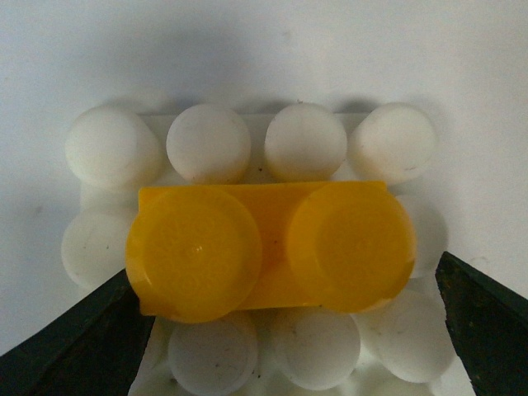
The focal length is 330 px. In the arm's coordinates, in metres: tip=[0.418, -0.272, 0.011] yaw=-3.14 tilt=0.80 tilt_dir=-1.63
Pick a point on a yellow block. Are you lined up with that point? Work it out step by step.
Yellow block: pixel (268, 252)
Where the gripper would land if lowered straight down: (296, 262)
Error right in the picture ≈ -0.011 m
Error up in the picture ≈ 0.000 m
Picture right, in the arm's axes = (cos(yaw), sin(yaw)) = (cos(-3.14), sin(-3.14)) = (-1.000, -0.002)
Picture up, in the arm's axes = (-sin(yaw), cos(yaw)) = (0.002, -1.000)
Move = error right * picture right + error up * picture up = -0.011 * (-1.000, -0.002) + 0.000 * (0.002, -1.000) = (0.011, 0.000) m
Goal = tip + move = (0.418, -0.272) + (0.011, 0.000) = (0.429, -0.272) m
Length of the move = sqrt(0.011^2 + 0.000^2) = 0.011 m
Lined up (within 0.02 m)? 0.011 < 0.02, so yes
